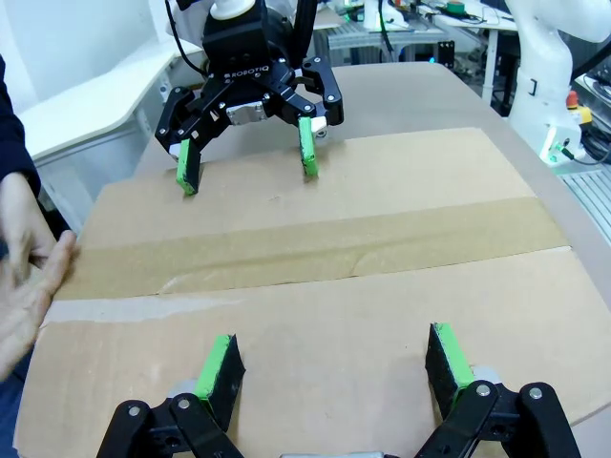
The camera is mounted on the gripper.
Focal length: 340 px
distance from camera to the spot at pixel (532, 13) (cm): 44
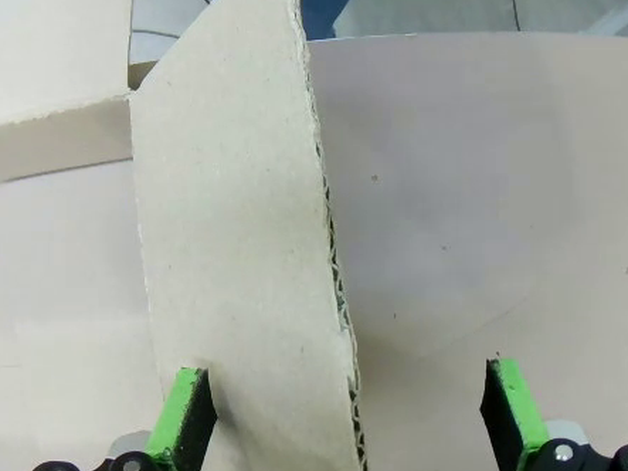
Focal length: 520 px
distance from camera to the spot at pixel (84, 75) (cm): 23
